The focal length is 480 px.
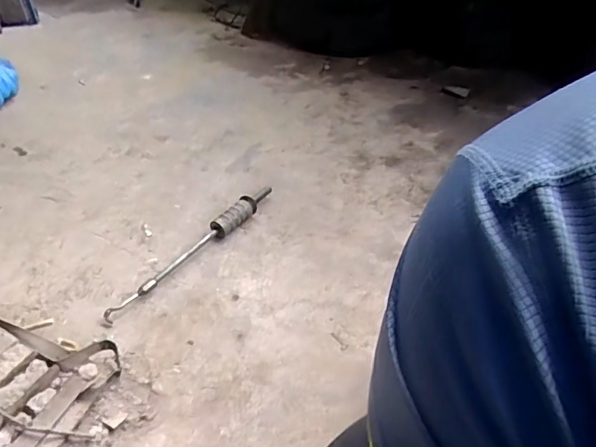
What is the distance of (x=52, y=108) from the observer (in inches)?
69.29

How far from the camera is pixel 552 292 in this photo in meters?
0.148

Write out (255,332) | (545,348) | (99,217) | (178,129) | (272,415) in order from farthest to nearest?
(178,129), (99,217), (255,332), (272,415), (545,348)

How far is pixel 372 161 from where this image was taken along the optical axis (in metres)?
1.400

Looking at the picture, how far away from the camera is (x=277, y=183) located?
1.293 m

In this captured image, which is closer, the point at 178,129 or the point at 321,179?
the point at 321,179

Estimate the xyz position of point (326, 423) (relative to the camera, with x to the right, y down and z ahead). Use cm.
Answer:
(4.8, 32.9, 78.6)

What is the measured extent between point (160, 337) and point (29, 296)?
1.007 feet

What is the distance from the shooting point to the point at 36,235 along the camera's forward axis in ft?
3.824

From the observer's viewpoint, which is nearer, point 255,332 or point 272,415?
point 272,415

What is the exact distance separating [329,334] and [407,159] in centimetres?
70.2

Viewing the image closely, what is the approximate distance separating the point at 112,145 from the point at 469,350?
4.847 ft

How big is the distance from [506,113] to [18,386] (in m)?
1.766

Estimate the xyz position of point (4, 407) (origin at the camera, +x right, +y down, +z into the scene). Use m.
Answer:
(-0.451, 0.283, 0.760)

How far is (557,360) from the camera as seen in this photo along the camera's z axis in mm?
149

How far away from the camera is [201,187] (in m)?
1.292

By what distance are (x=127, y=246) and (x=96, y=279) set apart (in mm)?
107

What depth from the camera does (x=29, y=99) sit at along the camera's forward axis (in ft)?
5.804

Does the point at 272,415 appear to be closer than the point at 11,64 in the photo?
Yes

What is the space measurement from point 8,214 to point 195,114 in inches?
23.70

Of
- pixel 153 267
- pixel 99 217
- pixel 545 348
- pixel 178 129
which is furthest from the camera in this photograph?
pixel 178 129

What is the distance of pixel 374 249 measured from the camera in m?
1.100

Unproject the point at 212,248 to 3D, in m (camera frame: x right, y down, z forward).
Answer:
(-0.197, 0.057, 1.115)
